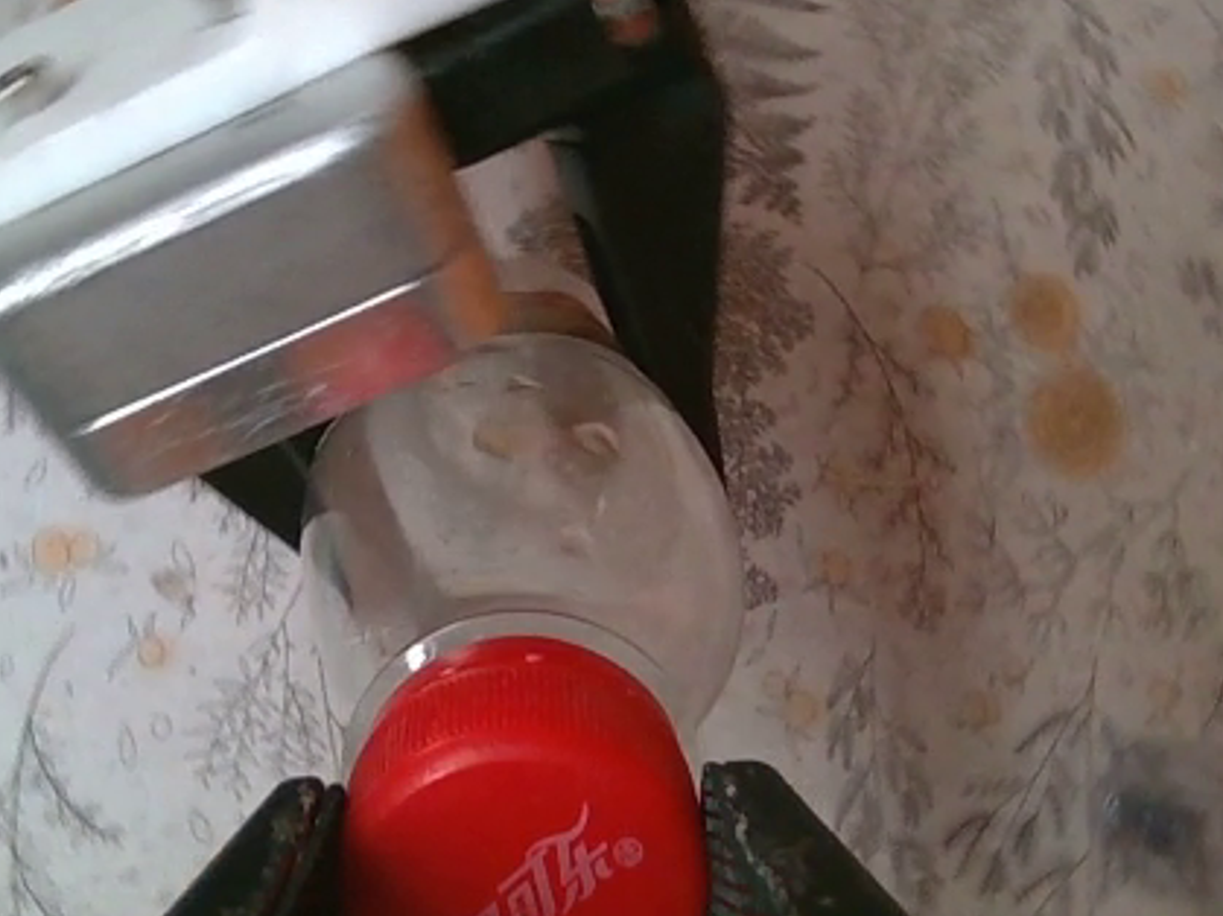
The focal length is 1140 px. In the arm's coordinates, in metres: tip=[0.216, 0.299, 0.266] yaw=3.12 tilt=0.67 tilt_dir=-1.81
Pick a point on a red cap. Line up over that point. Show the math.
Red cap: at (521, 888)
Spot straight below the gripper: (518, 825)
Gap right in the image ≈ -0.002 m
Gap up in the image ≈ -0.004 m
Image right, in the arm's axes = (cos(yaw), sin(yaw)) = (cos(3.12), sin(3.12)) = (-1.000, 0.022)
Image up, in the arm's axes = (-sin(yaw), cos(yaw)) = (-0.022, -1.000)
Move = gap right × image right + gap up × image up = -0.002 × (-1.000, 0.022) + (-0.004) × (-0.022, -1.000) = (0.002, 0.004) m
Goal = tip + move = (0.216, 0.299) + (0.002, 0.004) = (0.218, 0.303) m
Length of the move = √(0.002² + 0.004²) = 0.004 m
Lined up already (within 0.02 m)? 0.004 < 0.02, so yes
